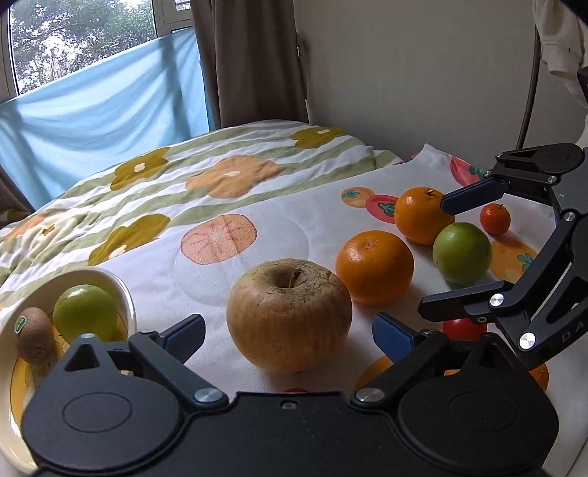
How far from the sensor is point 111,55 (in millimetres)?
883

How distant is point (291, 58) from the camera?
3.794 feet

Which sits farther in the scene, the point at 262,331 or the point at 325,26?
the point at 325,26

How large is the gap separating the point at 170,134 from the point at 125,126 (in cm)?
27.0

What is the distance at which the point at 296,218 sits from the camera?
11.68 inches

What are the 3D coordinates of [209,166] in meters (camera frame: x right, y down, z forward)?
(-0.275, -0.302, 0.876)

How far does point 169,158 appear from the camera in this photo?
95.8cm

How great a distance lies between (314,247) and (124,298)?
173mm

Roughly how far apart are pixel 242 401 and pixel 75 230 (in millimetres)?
953

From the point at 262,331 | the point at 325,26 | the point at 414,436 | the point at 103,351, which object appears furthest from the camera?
the point at 325,26

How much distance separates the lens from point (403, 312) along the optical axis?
0.635ft

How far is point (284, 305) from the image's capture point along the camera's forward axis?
11.3cm

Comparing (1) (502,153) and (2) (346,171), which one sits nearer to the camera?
(1) (502,153)

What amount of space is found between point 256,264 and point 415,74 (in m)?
0.911

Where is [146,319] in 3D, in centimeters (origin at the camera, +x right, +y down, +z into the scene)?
(-12.2, 5.5, 20.6)

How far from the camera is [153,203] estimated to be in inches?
27.81

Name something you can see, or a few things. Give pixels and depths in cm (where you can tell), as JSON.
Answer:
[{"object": "small tangerine", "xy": [494, 219], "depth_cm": 23.8}, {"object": "cream ceramic bowl", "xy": [125, 294], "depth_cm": 18.0}, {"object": "fruit-printed white cloth", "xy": [233, 276]}]

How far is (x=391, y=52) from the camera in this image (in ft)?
2.428
